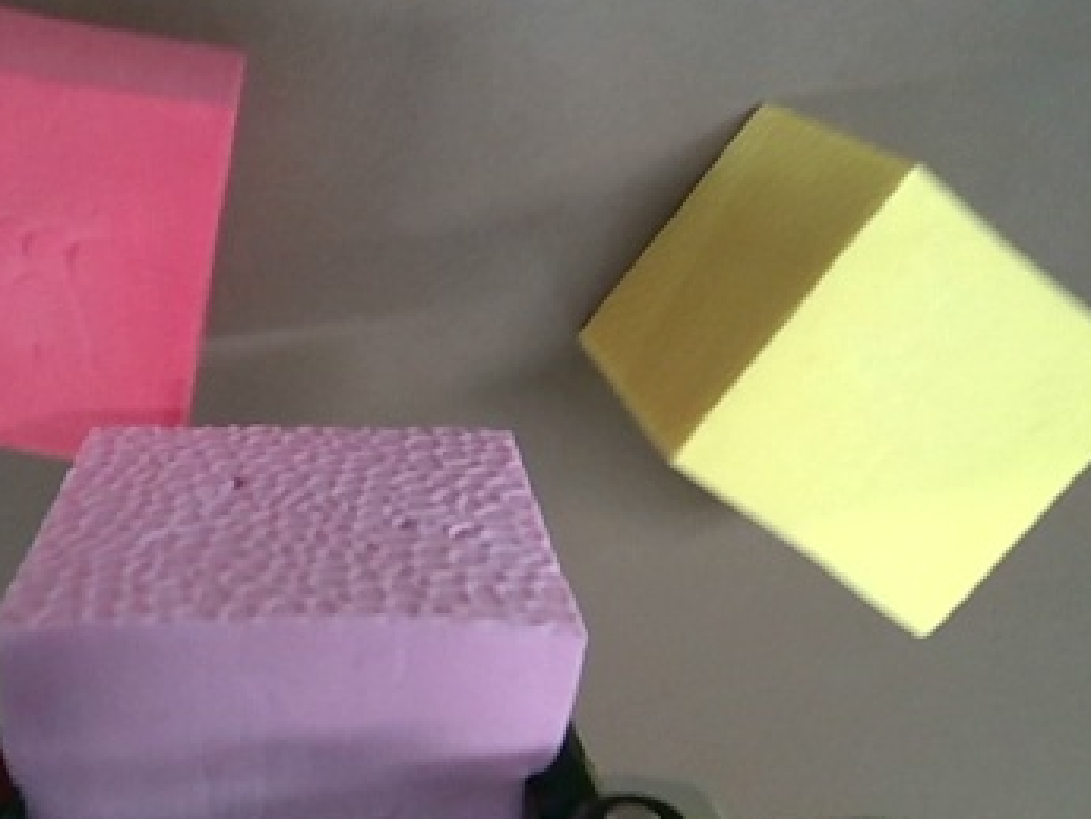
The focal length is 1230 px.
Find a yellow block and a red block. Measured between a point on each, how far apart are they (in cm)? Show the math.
Yellow block: at (874, 362), depth ≈ 19.8 cm
Red block: at (7, 226), depth ≈ 18.2 cm
Difference in the image plane ≈ 13.7 cm
Depth difference = 19.8 − 18.2 = 1.6 cm
Distance = √(difference in the image plane² + depth difference²) = √(13.7² + 1.6²) = 13.8 cm
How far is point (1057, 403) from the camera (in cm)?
20.3
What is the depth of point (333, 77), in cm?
23.6
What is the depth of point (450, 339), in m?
0.254
